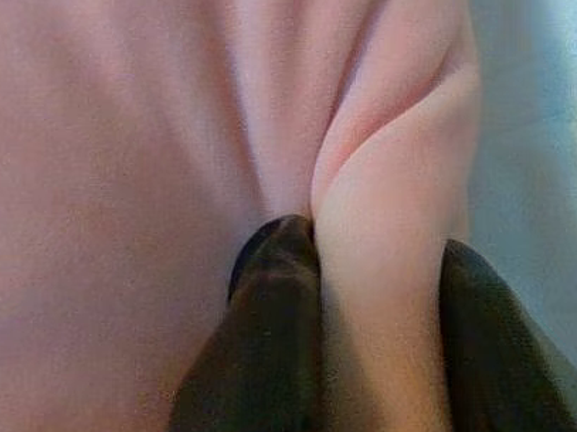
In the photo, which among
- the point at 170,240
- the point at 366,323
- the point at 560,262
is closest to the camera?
the point at 366,323

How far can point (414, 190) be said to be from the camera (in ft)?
0.279

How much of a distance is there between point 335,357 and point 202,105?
0.048m

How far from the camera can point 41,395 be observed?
0.078 metres

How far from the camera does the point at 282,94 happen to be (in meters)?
0.096

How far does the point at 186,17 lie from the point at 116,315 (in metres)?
0.048

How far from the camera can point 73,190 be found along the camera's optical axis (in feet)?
0.285

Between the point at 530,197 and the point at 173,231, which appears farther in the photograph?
the point at 530,197

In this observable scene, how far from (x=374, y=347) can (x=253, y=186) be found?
0.038 meters

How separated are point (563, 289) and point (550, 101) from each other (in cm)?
4.3

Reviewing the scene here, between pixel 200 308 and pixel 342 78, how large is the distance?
0.144ft

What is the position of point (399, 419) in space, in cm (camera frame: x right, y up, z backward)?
(1.3, -2.4, -6.7)

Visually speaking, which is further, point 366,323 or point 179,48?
point 179,48

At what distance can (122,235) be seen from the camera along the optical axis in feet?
0.295

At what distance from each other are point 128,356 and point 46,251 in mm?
19

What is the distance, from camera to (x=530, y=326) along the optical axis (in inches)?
2.70

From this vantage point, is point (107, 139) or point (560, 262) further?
point (560, 262)

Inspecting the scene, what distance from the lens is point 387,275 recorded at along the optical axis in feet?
0.250

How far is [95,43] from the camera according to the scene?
0.296ft

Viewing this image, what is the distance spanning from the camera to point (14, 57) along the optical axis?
0.086 meters

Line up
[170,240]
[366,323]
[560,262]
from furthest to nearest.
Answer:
[560,262] → [170,240] → [366,323]

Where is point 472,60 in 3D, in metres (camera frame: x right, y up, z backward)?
(0.033, 0.028, -0.102)

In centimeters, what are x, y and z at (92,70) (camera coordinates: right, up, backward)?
(-3.0, 2.3, -9.0)
